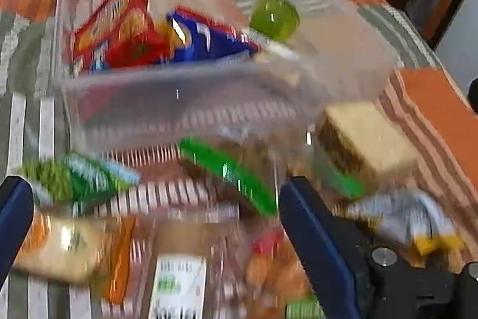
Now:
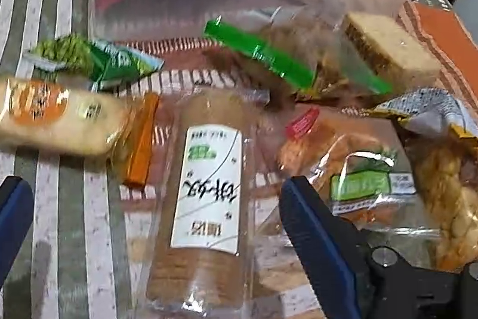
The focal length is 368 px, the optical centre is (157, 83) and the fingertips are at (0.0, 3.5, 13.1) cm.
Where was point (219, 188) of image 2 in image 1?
[182, 317]
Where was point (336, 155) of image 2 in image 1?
[294, 278]
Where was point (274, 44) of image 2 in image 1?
[245, 162]
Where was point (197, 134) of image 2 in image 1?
[165, 265]
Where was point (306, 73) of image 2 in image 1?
[271, 198]
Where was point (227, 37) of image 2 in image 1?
[199, 154]
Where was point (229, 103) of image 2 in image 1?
[196, 229]
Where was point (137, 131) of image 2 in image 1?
[114, 256]
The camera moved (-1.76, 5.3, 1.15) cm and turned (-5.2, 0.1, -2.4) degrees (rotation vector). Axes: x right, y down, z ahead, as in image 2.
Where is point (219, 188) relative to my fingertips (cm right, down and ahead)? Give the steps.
Same point in image 1: (182, 317)
Lens distortion: too large to triangulate
Depth ≈ 14.1 cm
Right of the camera ≈ 2.5 cm
Down from the camera ≈ 4.2 cm
Offset = (right, down, depth) − fingertips = (2.5, 4.2, 14.1) − (0.0, 3.5, 13.1) = (2.5, 0.7, 1.0) cm
Between the fingers? maybe
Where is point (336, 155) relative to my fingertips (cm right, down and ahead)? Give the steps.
Same point in image 1: (294, 278)
Lens distortion: too large to triangulate
Depth ≈ 14.8 cm
Right of the camera ≈ 8.0 cm
Down from the camera ≈ 3.2 cm
Offset = (right, down, depth) − fingertips = (8.0, 3.2, 14.8) − (0.0, 3.5, 13.1) = (8.0, -0.3, 1.7) cm
Between the fingers? no
